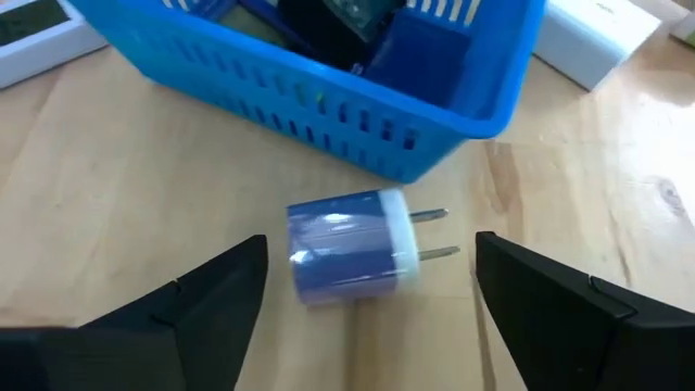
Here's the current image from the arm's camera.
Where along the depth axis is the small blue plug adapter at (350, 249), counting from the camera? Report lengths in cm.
about 9.9 cm
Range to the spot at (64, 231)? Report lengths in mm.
about 125 mm
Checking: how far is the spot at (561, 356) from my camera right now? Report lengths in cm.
about 7.1 cm
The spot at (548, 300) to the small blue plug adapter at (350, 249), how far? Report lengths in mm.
about 49 mm
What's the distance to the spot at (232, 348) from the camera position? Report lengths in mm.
about 81 mm
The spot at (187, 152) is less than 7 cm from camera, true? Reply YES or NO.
NO
